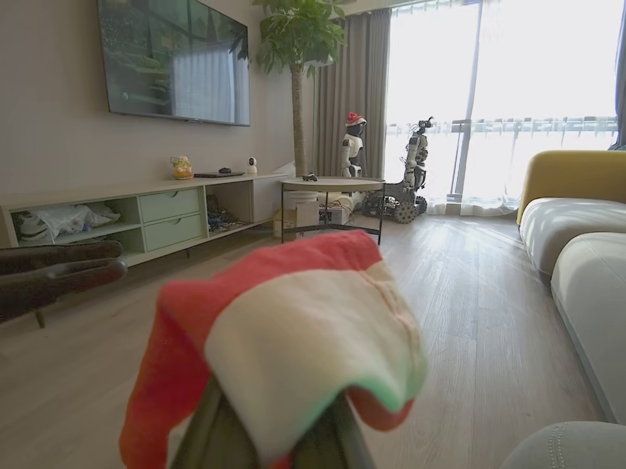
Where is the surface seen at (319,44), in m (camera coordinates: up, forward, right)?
(1.596, 2.715, 0.053)

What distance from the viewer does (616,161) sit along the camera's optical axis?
7.274 ft

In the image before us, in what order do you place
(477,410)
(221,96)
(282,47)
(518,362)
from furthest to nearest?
(282,47), (221,96), (518,362), (477,410)

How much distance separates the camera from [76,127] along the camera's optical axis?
1.48m

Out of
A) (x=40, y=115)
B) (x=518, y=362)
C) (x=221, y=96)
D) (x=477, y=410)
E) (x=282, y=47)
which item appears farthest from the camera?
(x=282, y=47)

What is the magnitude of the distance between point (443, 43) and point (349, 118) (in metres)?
1.22

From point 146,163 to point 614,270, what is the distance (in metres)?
2.12

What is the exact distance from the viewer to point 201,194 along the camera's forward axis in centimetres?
182.2

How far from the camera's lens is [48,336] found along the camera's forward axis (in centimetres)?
110.2

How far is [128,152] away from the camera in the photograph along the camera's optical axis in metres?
1.74

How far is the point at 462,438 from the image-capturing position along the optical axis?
2.616ft

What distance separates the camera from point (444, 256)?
7.116 feet

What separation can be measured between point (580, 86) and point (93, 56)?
12.551 ft

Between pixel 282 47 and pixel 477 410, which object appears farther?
pixel 282 47

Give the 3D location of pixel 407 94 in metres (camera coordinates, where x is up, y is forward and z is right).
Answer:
(1.518, 3.633, 1.008)

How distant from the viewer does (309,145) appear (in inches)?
139.83

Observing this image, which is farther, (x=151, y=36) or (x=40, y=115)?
(x=151, y=36)

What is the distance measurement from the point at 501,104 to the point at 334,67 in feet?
5.57

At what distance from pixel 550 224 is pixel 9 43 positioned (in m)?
2.64

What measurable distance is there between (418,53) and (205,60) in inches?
95.14

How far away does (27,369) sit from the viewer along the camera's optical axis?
918mm

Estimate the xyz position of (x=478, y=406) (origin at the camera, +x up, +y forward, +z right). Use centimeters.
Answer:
(-45.5, 90.3, 43.4)
